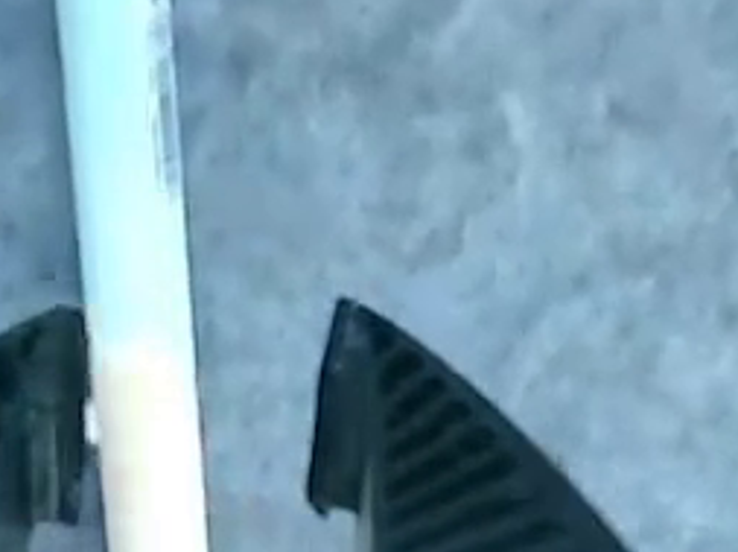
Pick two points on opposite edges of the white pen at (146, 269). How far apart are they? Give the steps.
Real size ≈ 1.2 cm
Edges: (84, 274), (189, 266)
Size in the image = √((189 - 84)² + (274 - 266)²) = 105 px
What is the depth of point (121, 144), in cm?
14.0
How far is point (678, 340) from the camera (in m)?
0.157
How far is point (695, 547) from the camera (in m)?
0.165
